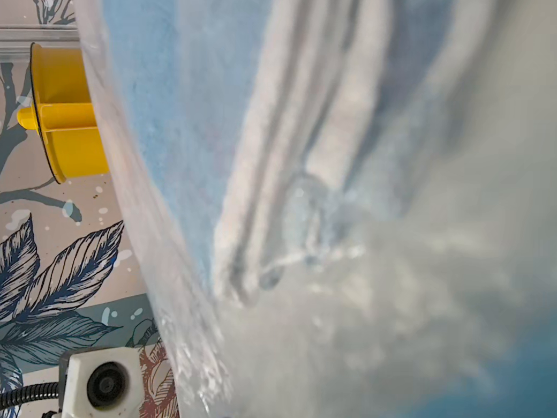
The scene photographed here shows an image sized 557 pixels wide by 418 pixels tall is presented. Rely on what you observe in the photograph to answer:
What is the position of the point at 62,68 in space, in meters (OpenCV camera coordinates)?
(-0.266, -0.160, 0.423)

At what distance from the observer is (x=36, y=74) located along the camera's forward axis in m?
0.407

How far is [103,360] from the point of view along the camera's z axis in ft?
0.578

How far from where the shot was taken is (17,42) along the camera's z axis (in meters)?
0.621

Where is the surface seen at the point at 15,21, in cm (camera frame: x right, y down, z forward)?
(-47.1, -31.2, 61.2)

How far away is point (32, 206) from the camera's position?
1.974 feet

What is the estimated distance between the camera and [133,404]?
0.594 ft

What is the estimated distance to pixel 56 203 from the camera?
617 mm

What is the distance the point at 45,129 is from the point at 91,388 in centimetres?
33.0

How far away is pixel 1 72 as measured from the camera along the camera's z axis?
62.6cm

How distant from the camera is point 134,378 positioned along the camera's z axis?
0.610 feet

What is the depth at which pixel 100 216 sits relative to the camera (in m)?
0.642

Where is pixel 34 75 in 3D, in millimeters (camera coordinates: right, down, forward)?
(-290, -147, 405)
